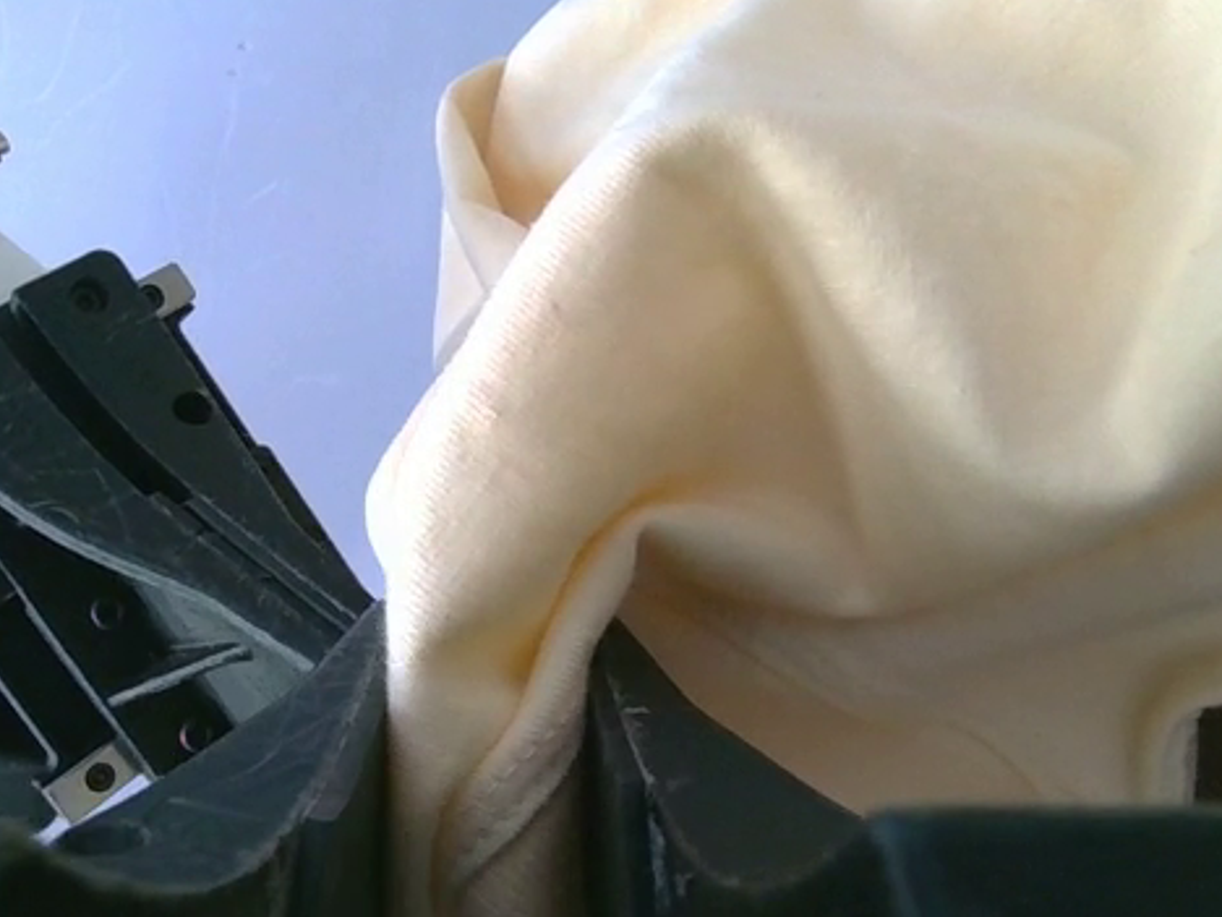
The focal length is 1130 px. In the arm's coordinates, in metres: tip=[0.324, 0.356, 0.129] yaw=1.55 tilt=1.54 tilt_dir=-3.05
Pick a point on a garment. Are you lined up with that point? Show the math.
Garment: at (1027, 244)
Going straight down, the gripper lands at: (1210, 731)
Gap right in the picture ≈ 0.067 m (measured in the arm's xy plane; from this camera angle, the point appears left of the landing spot)
Gap up in the picture ≈ 0.018 m
Picture right, in the arm's axes = (cos(yaw), sin(yaw)) = (cos(1.55), sin(1.55)) = (0.021, 1.000)
Picture up, in the arm's axes = (-sin(yaw), cos(yaw)) = (-1.000, 0.021)
Move = gap right × picture right + gap up × picture up = 0.067 × (0.021, 1.000) + 0.018 × (-1.000, 0.021) = (-0.017, 0.067) m
New position = tip + move = (0.324, 0.356) + (-0.017, 0.067) = (0.307, 0.423) m
Length of the move = √((-0.017)² + 0.067²) = 0.069 m
Lined up (within 0.02 m)? 0.069 ≥ 0.02, so no
